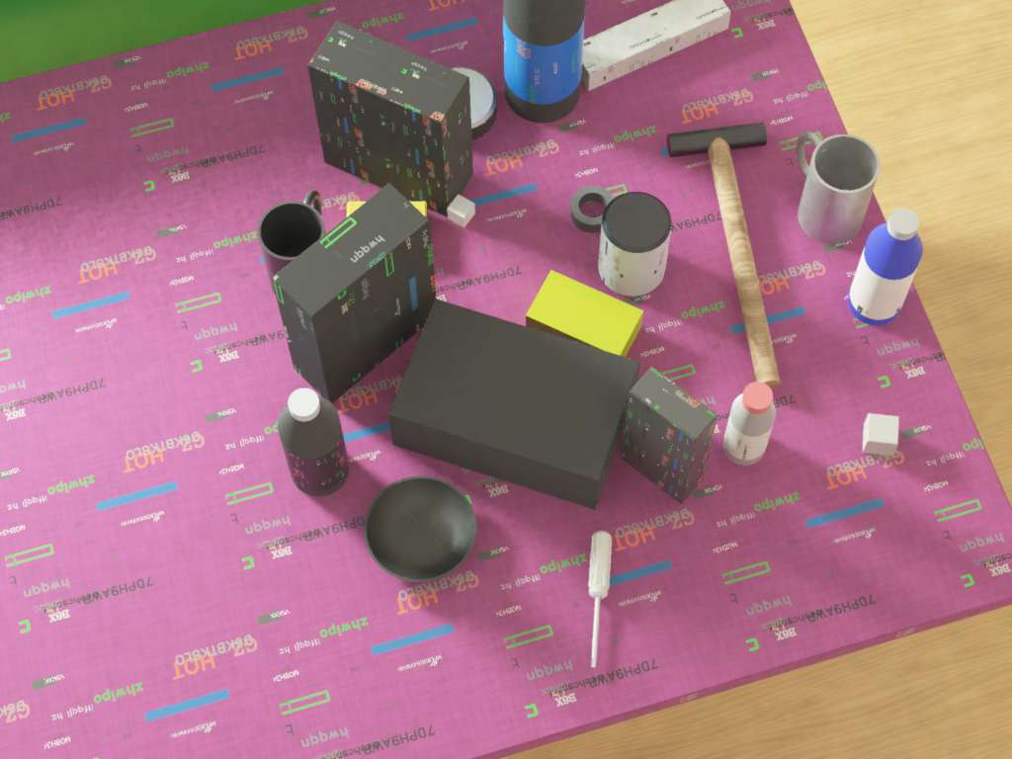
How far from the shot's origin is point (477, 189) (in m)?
2.23

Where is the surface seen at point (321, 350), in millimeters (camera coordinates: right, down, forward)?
(-187, -30, 1998)

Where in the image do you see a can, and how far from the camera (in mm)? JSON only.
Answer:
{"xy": [633, 243], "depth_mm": 2073}

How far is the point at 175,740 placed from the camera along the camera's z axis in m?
1.97

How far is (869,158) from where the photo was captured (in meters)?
2.13

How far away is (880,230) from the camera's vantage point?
6.679ft

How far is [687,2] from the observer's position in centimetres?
229.0

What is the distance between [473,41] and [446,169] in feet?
0.83

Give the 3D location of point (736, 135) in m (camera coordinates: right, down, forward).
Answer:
(0.261, -0.275, 2.226)

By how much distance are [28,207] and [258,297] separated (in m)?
0.29

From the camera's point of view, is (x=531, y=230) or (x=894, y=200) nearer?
(x=531, y=230)

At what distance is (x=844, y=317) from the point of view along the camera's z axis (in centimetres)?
215.9

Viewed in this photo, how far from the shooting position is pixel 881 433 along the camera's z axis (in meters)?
2.07

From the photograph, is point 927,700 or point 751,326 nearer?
point 751,326

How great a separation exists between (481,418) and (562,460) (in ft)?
0.31

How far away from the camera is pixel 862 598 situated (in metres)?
2.02

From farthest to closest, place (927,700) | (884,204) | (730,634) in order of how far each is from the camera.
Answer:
(884,204), (927,700), (730,634)

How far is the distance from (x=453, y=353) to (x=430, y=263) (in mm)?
96

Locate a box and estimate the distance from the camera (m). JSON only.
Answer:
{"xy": [513, 403], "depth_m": 2.025}
